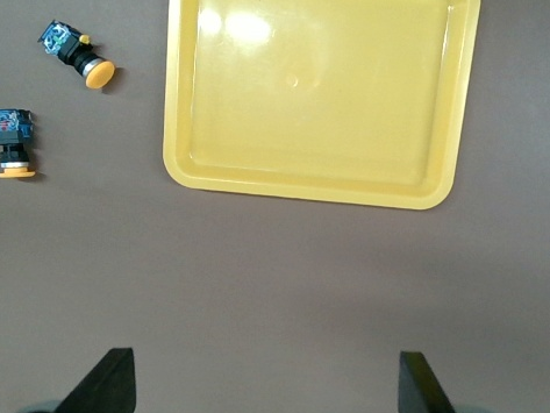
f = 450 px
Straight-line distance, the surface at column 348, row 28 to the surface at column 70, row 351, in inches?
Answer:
21.4 in
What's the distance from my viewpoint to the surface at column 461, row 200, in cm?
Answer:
53.5 cm
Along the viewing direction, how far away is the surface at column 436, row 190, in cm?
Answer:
51.2 cm
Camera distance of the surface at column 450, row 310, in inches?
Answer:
22.2 in
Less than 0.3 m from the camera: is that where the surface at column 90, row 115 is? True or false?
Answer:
false
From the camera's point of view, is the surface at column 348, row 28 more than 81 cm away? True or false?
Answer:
false
